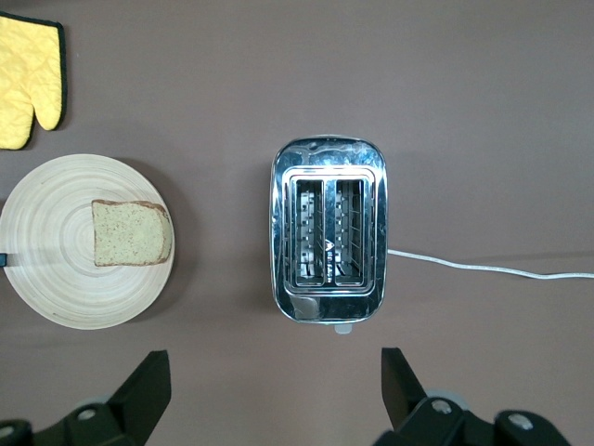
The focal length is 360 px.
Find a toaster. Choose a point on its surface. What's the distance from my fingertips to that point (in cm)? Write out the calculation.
Where the fingertips would meet: at (275, 355), depth ≈ 16.4 cm
Toaster: at (329, 232), depth ≈ 47.5 cm
Forward = object depth - fingertip depth = 47.5 - 16.4 = 31.1 cm
Right of the fingertips ≈ 5.1 cm
Down from the fingertips ≈ -4.9 cm
Distance = √(forward² + right² + down²) = √(31.1² + 5.1² + (-4.9)²) = 31.9 cm
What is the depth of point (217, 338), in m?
0.67
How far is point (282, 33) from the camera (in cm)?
62.5
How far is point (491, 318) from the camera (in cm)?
66.6
